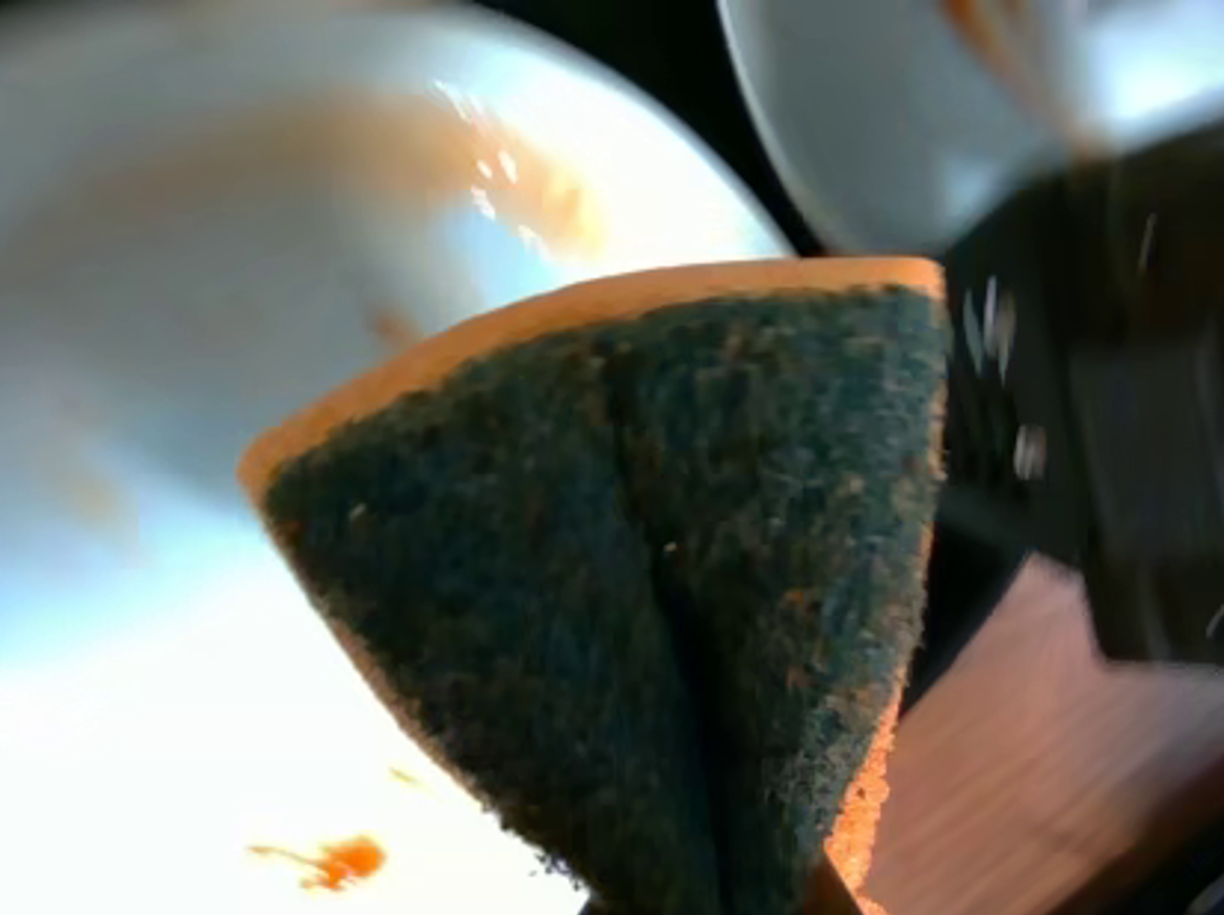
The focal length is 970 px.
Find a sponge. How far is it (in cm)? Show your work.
Location: (600, 504)
Edges: (451, 770), (937, 288)
Size in the image = √((937 − 451)² + (770 − 288)²) = 684 px
Real size ≈ 5.2 cm
Distance from the camera = focal length × real size ÷ size in the image = 970 × 5.2 ÷ 684 = 7.4 cm
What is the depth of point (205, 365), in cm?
14.8
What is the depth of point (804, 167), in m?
0.20
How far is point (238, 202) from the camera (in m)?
0.15
